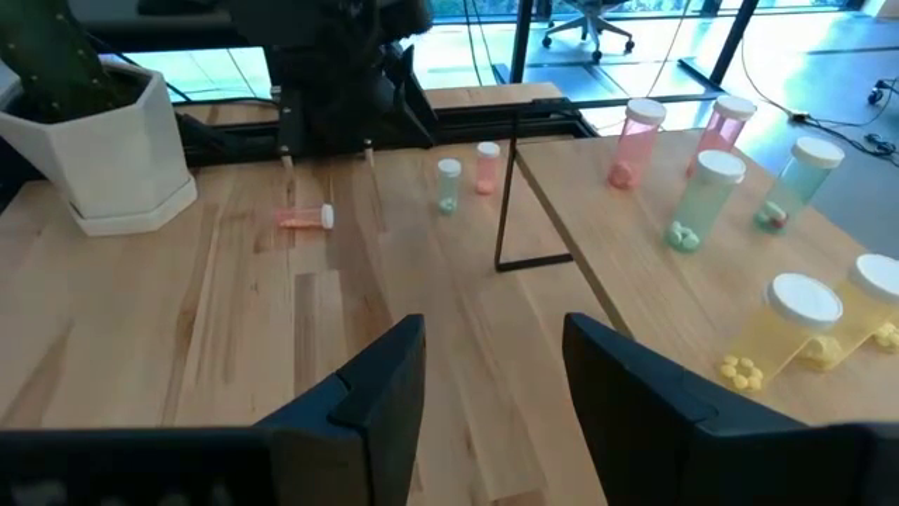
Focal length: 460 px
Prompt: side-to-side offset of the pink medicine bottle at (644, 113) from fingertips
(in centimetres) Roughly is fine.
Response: It's 11 cm to the right.

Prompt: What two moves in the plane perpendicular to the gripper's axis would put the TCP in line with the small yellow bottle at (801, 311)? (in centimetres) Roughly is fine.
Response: Shift 13 cm to the right and 3 cm down.

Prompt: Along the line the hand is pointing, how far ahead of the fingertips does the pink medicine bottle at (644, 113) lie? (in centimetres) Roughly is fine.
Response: Something like 22 cm.

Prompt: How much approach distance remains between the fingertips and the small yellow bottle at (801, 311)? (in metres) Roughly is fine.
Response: I'd say 0.07 m.

